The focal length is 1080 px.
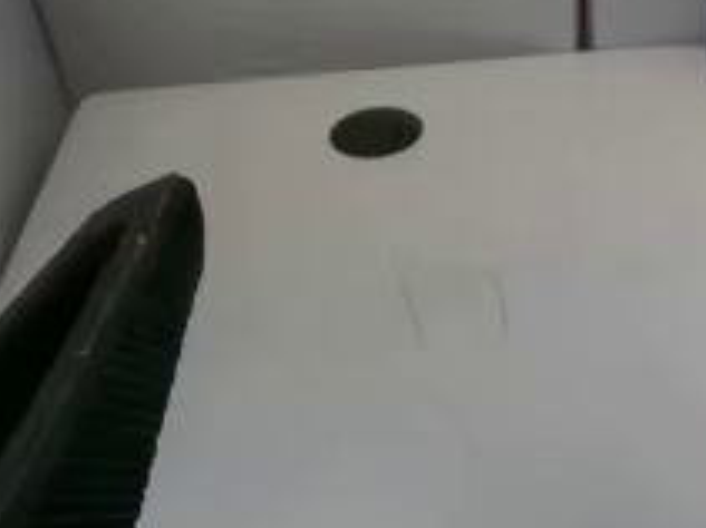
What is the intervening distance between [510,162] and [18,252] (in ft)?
0.926

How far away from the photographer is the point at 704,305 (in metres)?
0.517

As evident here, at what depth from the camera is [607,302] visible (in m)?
0.529

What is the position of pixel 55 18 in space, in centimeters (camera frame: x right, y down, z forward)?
(-19.4, -16.4, 75.1)

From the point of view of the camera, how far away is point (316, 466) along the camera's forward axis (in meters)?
0.475

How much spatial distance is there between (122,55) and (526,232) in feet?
1.094

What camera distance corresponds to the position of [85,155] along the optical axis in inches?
27.85

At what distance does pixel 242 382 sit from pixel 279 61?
0.300 meters

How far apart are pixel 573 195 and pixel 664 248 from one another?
0.223ft

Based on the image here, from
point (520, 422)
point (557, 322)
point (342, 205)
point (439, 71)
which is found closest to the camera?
point (520, 422)

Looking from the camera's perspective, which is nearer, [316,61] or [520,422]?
[520,422]

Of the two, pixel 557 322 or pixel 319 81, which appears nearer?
pixel 557 322

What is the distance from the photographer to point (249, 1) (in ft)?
2.394

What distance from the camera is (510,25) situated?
72.3 centimetres

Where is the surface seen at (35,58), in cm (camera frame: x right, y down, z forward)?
(-20.0, -13.2, 72.8)

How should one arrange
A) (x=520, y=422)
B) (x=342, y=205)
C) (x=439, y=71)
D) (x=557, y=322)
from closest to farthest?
(x=520, y=422) → (x=557, y=322) → (x=342, y=205) → (x=439, y=71)

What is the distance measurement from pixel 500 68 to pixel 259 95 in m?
0.162

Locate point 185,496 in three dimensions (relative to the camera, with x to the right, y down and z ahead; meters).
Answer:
(-0.069, 0.099, 0.475)

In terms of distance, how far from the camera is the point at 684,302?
521 mm

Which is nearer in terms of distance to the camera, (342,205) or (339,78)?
(342,205)

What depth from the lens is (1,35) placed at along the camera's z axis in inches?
26.75

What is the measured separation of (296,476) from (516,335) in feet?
0.417

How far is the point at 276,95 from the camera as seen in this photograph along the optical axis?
736mm
